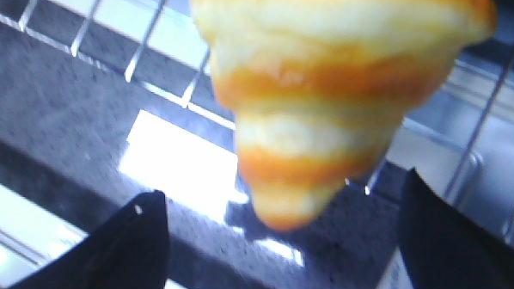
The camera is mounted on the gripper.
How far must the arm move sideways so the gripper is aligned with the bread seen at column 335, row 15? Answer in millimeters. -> Right: 10 millimetres.
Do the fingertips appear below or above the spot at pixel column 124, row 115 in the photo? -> Below.
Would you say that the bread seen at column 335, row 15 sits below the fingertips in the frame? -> No.
